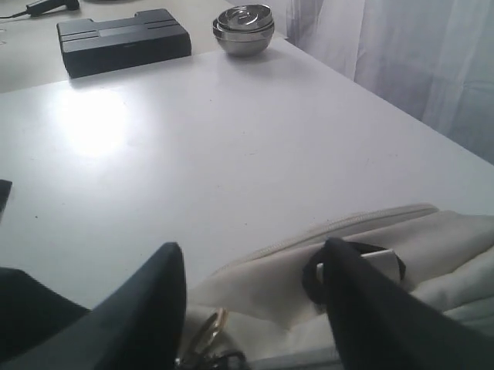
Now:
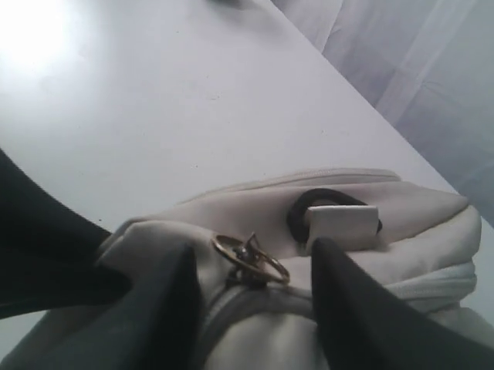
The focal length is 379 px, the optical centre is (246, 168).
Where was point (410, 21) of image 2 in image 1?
[433, 28]
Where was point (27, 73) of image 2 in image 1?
[88, 173]
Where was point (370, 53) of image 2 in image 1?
[402, 68]
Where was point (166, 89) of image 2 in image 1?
[208, 155]
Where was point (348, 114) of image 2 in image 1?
[391, 135]
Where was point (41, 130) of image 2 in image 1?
[106, 221]
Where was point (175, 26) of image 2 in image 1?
[208, 95]
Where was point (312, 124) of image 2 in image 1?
[355, 154]
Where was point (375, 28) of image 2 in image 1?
[400, 43]
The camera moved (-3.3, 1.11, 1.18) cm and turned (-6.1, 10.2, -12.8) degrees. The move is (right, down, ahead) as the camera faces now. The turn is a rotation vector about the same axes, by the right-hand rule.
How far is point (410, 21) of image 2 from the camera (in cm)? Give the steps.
Match in image 1: (433, 28)
Lens distortion: small
Corrected for the turn = (433, 28) rotated by (6.1, -10.2, 12.8) degrees = (390, 30)
Parallax in x = 390 − 410 = -20 px
Pixels from centre = 390 − 246 = 144 px
Depth = (focal length × move right − pixels from centre × move ahead) ÷ parallax = (379 × (-3.3) − 144 × 1.18) ÷ (-20) = (-1250.7 − 169.92) ÷ (-20) = -1420.62 ÷ (-20) = 71.0 cm
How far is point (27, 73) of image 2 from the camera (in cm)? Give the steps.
Match in image 1: (88, 173)
Lens distortion: small
Corrected for the turn = (88, 173) rotated by (6.1, -10.2, 12.8) degrees = (8, 84)
Parallax in x = 8 − 27 = -19 px
Pixels from centre = 8 − 246 = -238 px
Depth = (focal length × move right − pixels from centre × move ahead) ÷ parallax = (379 × (-3.3) − (-238) × 1.18) ÷ (-19) = (-1250.7 − (-280.84)) ÷ (-19) = -969.86 ÷ (-19) = 51.0 cm
